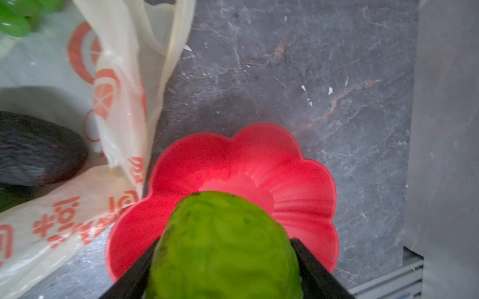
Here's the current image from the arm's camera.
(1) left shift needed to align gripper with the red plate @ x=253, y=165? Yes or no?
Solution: No.
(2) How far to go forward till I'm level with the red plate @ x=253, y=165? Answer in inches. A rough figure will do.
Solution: 5 in.
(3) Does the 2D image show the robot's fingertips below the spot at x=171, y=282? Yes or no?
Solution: No.
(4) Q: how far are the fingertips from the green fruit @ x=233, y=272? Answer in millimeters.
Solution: 31 mm.
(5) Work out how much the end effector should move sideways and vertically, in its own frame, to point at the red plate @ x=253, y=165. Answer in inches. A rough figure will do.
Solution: Right: 1 in and down: 1 in.
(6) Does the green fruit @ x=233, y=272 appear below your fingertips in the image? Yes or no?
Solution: Yes.
